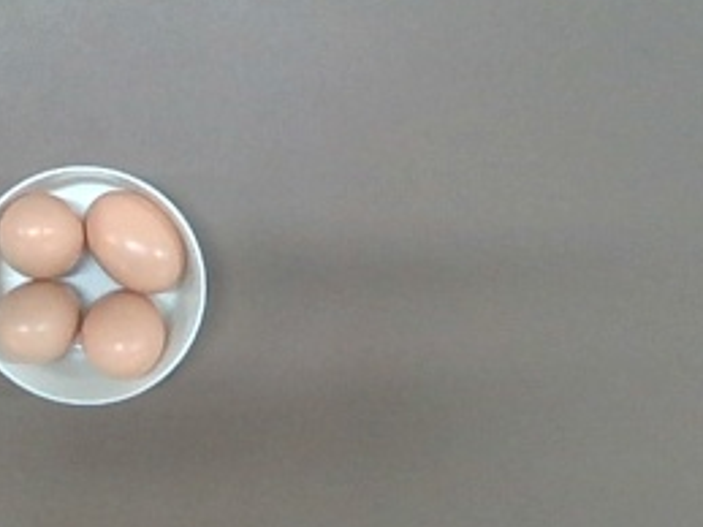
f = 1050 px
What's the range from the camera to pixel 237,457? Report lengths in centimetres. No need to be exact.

~58 cm

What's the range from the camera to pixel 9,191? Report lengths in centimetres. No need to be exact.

~53 cm

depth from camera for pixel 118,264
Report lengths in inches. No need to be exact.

~20 in

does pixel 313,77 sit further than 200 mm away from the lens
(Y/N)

Y

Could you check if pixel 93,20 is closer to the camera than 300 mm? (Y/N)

N

